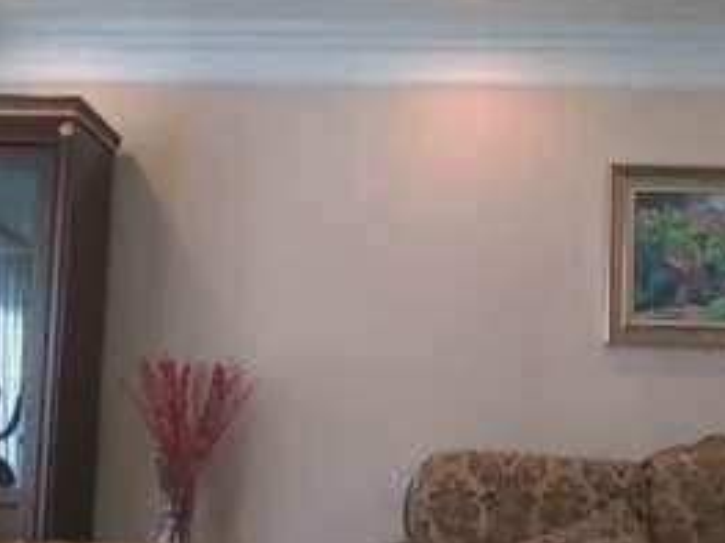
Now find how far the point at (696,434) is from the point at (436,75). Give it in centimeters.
I get 154.6 cm.
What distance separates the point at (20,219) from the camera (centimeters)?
Looks like 355.2 cm.
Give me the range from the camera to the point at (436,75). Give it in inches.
About 154.7 in from the camera.
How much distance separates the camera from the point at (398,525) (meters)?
3.580 m or so.
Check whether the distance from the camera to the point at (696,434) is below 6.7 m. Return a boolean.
true
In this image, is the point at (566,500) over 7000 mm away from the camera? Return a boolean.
false
